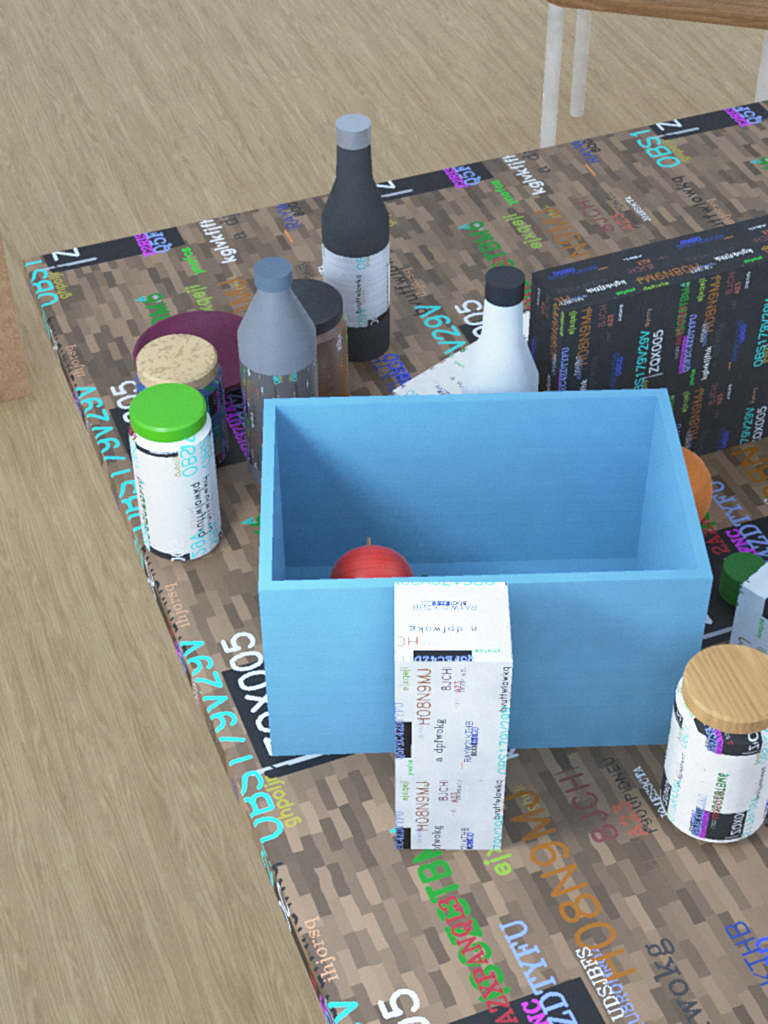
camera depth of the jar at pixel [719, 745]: 3.7 feet
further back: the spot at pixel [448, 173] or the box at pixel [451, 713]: the spot at pixel [448, 173]
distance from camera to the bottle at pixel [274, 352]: 4.5 feet
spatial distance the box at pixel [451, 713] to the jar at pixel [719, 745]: 0.6 feet
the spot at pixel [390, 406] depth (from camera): 4.2 feet
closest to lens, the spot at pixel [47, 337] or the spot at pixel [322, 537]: the spot at pixel [322, 537]
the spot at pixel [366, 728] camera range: 4.1 feet
